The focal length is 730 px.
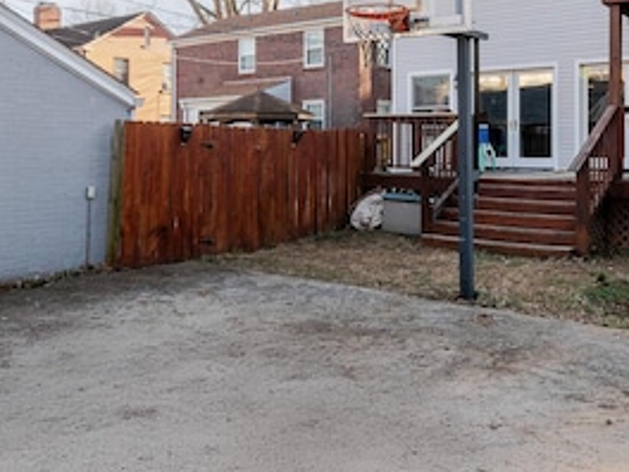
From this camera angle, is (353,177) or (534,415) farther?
(353,177)

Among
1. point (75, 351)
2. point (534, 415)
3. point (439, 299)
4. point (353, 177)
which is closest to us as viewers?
point (534, 415)

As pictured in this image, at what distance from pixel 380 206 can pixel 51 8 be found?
2491cm

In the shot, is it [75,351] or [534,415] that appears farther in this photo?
[75,351]

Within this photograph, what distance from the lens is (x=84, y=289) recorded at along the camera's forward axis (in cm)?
794

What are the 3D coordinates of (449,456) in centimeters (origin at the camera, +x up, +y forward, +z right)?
(-103, 358, 65)

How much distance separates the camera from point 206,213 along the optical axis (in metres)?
9.91

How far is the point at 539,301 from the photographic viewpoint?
689 centimetres

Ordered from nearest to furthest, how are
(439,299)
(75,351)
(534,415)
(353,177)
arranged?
(534,415)
(75,351)
(439,299)
(353,177)

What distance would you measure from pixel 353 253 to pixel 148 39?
25.6 metres

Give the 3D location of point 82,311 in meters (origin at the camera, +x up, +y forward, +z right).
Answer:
(-0.65, 6.98, -2.13)

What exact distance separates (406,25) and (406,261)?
2.98 metres

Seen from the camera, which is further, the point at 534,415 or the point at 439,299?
the point at 439,299

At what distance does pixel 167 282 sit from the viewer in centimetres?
827

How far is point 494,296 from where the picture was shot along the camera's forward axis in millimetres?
7152

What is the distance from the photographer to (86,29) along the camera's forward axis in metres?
32.3

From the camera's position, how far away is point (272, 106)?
18604 mm

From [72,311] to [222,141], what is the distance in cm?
370

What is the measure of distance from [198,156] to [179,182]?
17.5 inches

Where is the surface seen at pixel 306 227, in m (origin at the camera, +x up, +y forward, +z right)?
(0.18, 11.67, -0.12)

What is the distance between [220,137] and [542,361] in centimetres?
603

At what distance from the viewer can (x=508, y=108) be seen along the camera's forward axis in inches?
512

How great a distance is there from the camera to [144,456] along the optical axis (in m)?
3.69
